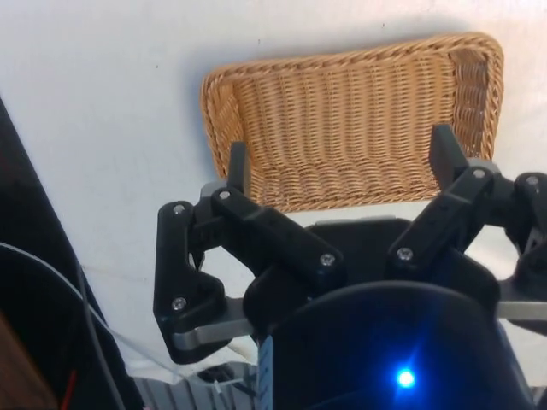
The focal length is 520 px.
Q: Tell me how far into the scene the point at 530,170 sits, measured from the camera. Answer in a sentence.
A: The z-distance from the camera to the point at 530,170 is 25.4 inches.
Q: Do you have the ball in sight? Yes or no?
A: no
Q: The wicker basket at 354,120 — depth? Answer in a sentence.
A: The estimated depth of the wicker basket at 354,120 from the camera is 23.3 inches.
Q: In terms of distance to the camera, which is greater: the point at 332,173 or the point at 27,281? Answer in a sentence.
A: Between the point at 332,173 and the point at 27,281, the greater distance from the camera belongs to the point at 27,281.
